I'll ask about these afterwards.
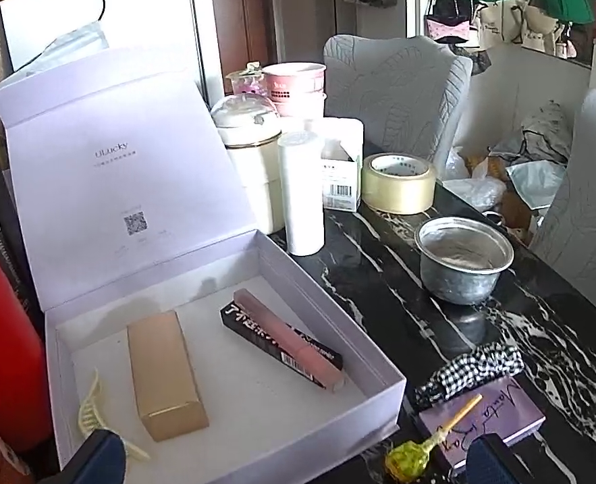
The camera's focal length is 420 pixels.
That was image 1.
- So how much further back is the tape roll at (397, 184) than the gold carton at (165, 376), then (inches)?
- Roughly 9.5 inches.
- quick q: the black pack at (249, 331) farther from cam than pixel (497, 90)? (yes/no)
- no
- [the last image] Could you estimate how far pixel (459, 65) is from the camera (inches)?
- 22.6 inches.
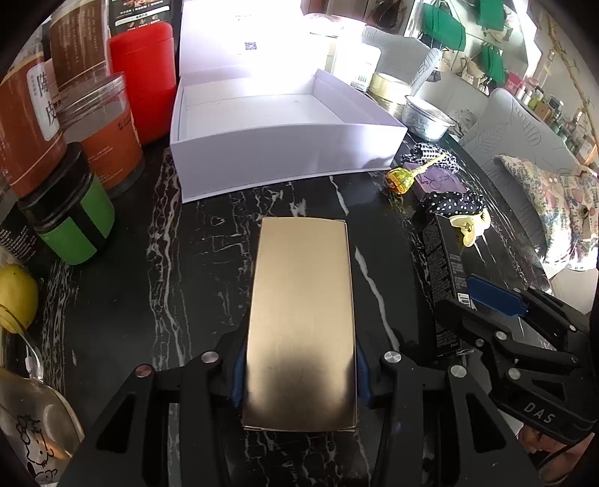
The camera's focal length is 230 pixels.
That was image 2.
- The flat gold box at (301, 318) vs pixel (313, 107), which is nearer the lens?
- The flat gold box at (301, 318) sits closer.
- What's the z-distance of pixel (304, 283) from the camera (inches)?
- About 3.9 inches.
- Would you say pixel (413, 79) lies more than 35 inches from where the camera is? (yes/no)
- no
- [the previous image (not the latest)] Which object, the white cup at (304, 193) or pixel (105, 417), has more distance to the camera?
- The white cup at (304, 193).
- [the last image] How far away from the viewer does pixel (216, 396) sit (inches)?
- It's about 2.6 inches away.
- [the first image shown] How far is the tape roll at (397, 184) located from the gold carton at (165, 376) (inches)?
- Around 14.5 inches, point to point.
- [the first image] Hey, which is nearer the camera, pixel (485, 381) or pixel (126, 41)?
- That's pixel (485, 381).
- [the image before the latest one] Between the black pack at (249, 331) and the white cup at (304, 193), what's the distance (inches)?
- That's roughly 6.3 inches.
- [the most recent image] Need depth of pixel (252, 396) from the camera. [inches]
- It's 2.9 inches away.
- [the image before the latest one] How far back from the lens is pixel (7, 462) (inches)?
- Approximately 7.7 inches.
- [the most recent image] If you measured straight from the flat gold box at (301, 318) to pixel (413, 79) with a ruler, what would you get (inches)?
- Around 28.3 inches.
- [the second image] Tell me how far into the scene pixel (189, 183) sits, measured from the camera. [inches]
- Looks like 6.4 inches.
